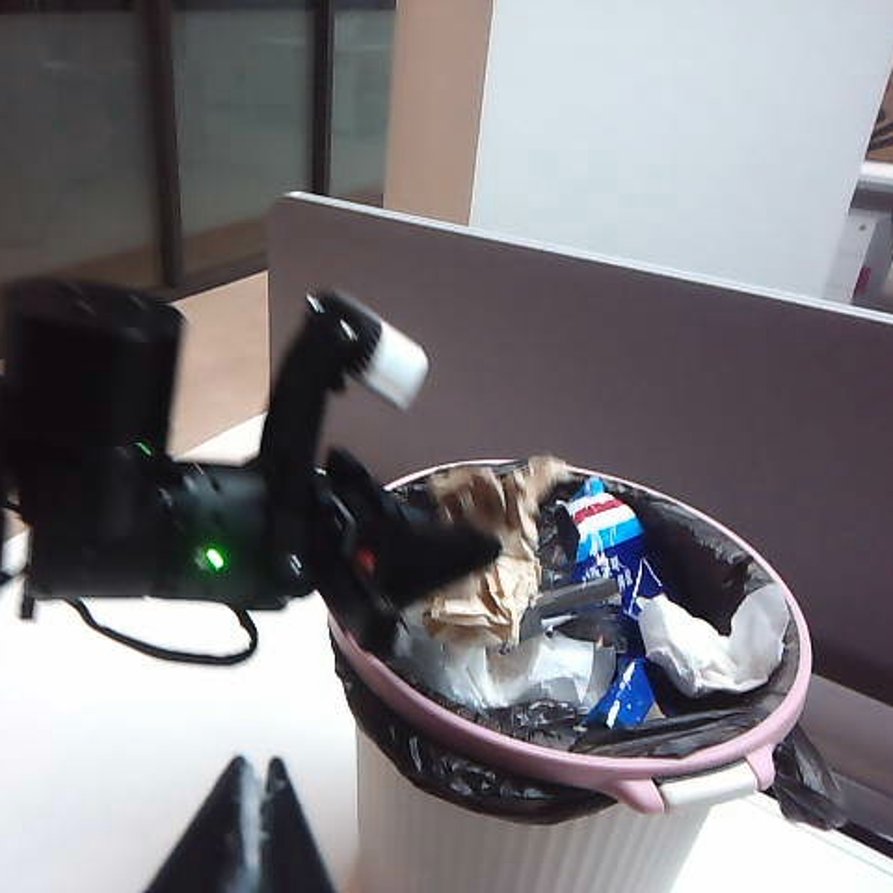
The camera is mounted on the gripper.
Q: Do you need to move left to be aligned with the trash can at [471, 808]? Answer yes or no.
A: No.
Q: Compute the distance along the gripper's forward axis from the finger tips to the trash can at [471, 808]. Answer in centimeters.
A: Close to 17.2 centimeters.
